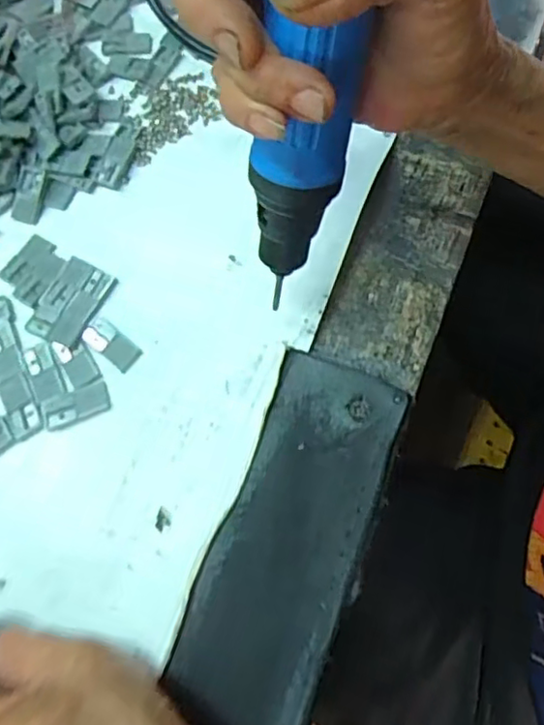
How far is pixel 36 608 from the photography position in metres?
0.283

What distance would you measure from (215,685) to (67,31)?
0.337 metres

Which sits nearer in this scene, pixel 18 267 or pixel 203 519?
pixel 203 519

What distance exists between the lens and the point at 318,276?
0.294 m

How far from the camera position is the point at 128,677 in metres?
0.234

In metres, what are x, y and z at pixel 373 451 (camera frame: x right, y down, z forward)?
(0.043, 0.034, 0.269)

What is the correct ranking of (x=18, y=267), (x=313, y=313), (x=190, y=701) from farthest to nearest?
(x=18, y=267) → (x=313, y=313) → (x=190, y=701)

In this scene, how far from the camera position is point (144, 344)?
0.306 metres

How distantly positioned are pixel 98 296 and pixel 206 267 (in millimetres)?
54

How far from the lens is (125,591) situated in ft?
0.907

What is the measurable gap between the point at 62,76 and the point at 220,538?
252mm

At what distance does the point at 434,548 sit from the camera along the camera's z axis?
0.332m

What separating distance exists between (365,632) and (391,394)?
0.115 m

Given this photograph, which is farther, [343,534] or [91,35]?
[91,35]

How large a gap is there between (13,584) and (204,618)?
0.084 meters

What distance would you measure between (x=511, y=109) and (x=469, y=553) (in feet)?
0.724

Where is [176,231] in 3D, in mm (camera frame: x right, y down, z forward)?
(-47, -67, 312)

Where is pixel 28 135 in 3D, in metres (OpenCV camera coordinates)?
(-0.128, -0.123, 0.329)

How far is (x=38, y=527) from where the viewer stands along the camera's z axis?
29.2 centimetres

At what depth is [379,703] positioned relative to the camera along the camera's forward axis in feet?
1.033

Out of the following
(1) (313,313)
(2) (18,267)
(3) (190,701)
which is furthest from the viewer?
(2) (18,267)

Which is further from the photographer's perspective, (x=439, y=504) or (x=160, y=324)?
(x=439, y=504)

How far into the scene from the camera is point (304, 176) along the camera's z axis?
0.645 feet
